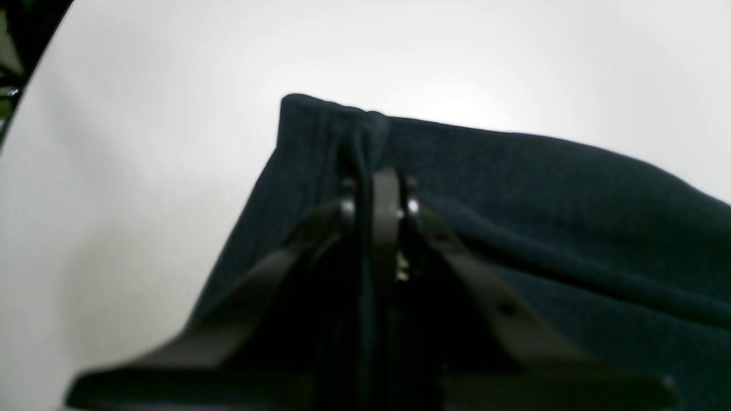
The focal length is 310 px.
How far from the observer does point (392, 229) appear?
0.331ft

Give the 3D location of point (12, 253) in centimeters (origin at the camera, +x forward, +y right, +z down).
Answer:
(14.6, -17.3, 2.1)

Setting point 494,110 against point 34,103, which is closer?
point 494,110

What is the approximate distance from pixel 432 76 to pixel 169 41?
0.462 ft

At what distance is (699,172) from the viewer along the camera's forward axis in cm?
10.5

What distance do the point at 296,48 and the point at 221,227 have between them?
0.302 ft

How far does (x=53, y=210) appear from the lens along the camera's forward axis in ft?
0.486

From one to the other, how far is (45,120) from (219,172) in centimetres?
11.3

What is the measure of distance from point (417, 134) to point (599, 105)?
69mm

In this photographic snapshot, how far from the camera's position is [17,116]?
166mm

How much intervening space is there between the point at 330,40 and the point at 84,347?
0.173 metres

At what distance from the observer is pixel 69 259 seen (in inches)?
5.52

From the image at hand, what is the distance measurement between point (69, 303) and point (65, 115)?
0.327ft

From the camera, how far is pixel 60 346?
0.429 ft

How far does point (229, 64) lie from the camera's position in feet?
0.505

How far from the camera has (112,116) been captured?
15.6cm

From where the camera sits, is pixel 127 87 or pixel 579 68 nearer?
pixel 579 68

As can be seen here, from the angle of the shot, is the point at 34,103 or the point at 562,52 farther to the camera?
the point at 34,103

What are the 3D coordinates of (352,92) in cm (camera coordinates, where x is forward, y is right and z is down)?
(13.8, -0.9, -5.2)

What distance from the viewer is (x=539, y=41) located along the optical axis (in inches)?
5.08

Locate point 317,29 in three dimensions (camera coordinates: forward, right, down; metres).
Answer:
(0.151, -0.026, -0.088)
